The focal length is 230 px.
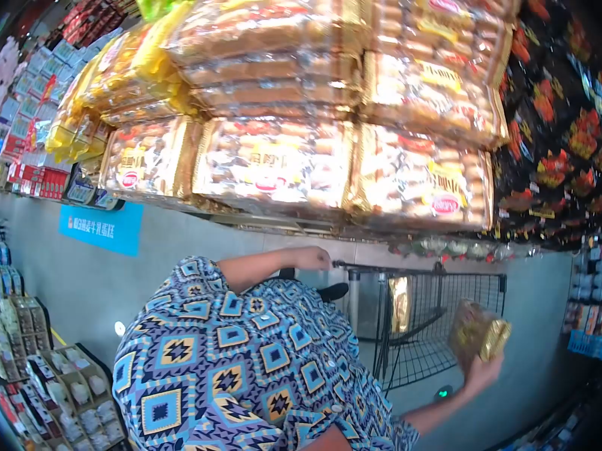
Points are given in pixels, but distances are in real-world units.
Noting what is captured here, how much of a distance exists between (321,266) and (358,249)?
91.6 centimetres

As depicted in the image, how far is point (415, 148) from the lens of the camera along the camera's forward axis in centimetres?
43.6

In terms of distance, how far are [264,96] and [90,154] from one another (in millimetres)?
560

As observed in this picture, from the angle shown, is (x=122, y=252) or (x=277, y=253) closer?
(x=277, y=253)

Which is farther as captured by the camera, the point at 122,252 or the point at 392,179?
the point at 122,252

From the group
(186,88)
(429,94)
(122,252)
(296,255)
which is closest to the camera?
(429,94)

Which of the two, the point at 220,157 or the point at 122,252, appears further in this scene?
the point at 122,252

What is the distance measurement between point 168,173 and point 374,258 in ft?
4.20

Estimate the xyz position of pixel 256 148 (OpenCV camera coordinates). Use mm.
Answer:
(-92, -159, 455)

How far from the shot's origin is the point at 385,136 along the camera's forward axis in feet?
1.42

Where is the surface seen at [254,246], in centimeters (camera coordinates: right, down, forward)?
(-30.2, 13.8, 149.2)

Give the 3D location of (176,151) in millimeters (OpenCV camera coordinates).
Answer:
(-268, -160, 429)

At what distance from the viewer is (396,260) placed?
1398 millimetres

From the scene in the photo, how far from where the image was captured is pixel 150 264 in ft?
4.91

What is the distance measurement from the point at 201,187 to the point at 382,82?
0.43 metres

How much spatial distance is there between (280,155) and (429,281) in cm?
98.0

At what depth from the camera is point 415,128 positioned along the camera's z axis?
431 millimetres

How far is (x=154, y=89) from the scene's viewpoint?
1.106 ft

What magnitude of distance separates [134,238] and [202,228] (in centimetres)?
75.4

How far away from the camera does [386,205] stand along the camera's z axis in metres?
0.42

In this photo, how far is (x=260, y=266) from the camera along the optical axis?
0.49 metres

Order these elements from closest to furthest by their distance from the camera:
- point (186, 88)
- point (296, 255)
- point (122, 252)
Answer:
point (186, 88)
point (296, 255)
point (122, 252)

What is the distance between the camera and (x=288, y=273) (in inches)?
57.18
